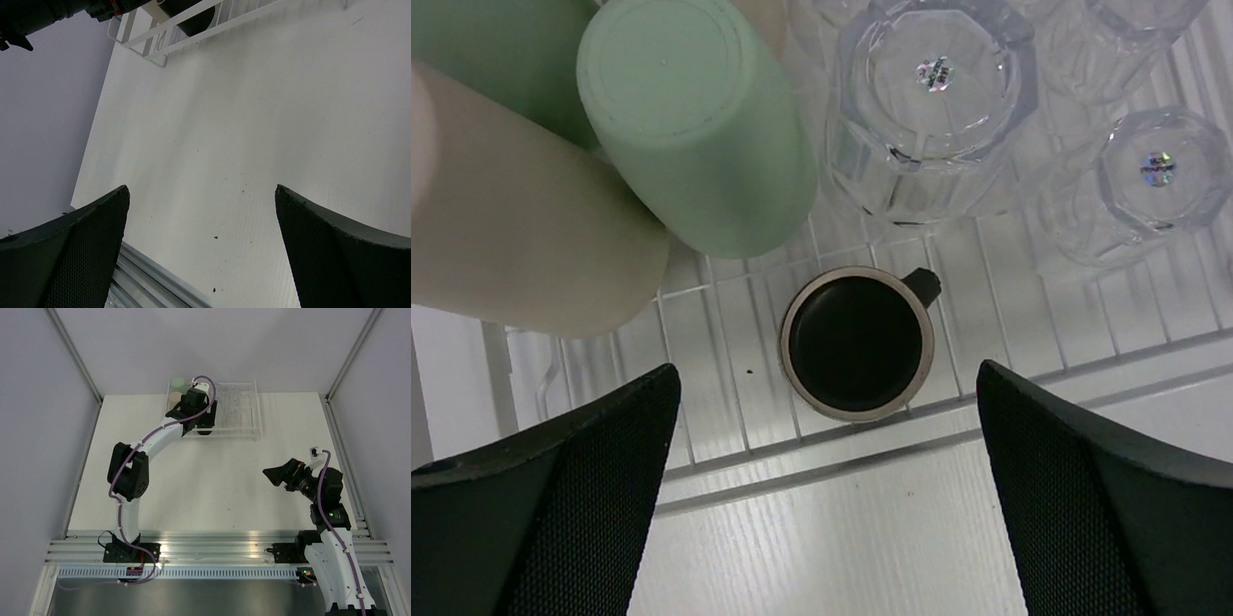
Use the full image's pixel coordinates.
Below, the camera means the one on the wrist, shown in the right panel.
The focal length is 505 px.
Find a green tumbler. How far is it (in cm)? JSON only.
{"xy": [700, 123], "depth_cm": 14.4}
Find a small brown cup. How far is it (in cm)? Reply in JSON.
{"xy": [857, 342], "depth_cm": 16.7}
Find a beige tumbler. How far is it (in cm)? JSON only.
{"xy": [514, 232], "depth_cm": 14.6}
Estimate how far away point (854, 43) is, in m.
0.16
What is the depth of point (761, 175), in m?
0.17
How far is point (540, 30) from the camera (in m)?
0.18
